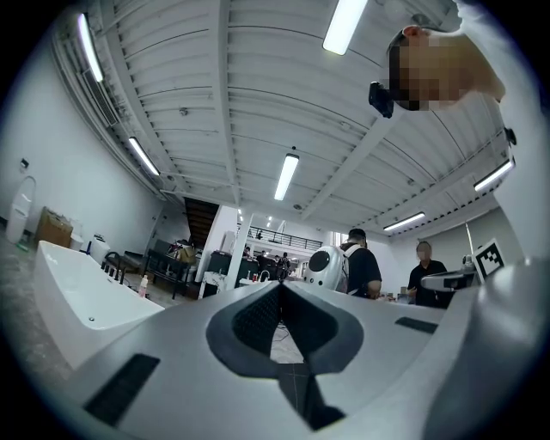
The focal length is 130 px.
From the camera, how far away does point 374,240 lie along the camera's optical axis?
147.74 inches

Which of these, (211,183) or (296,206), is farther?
(211,183)

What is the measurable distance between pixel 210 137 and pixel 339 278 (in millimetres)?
2478

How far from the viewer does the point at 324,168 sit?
2.03m

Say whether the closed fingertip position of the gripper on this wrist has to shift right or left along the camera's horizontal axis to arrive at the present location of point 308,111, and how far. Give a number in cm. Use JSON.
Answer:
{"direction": "right", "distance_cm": 37.0}

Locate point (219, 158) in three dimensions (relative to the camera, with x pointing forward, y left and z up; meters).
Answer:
(2.196, 1.068, 1.105)

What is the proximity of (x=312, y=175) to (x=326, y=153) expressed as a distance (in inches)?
21.13

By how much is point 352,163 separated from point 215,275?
308.1cm

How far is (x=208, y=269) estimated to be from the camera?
9.426 ft

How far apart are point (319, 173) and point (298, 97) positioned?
127.4 centimetres

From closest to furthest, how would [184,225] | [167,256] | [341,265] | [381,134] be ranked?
[341,265], [381,134], [167,256], [184,225]

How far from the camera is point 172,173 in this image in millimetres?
2394

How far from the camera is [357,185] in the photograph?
85.39 inches

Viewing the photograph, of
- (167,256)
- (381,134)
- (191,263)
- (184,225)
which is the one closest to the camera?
(381,134)

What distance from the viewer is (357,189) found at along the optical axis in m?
2.28

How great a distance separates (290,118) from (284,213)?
8.208ft

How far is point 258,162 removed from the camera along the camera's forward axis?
217.8cm

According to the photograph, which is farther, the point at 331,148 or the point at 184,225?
the point at 184,225

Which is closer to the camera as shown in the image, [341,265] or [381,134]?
[341,265]

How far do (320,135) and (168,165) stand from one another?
10.171 ft

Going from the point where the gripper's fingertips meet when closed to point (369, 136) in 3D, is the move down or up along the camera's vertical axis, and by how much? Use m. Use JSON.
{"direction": "up", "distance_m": 1.058}

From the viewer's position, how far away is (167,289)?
226.0 cm

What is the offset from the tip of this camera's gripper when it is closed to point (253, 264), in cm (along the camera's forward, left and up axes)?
(303.5, 60.1, -113.9)

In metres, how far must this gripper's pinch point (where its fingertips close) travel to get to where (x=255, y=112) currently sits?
1.87

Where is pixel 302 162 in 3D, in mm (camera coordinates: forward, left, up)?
(2011, -433, 896)

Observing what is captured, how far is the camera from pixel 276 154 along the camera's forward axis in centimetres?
194.9

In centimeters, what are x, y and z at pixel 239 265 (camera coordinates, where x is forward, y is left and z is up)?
(288.9, 87.7, -115.2)
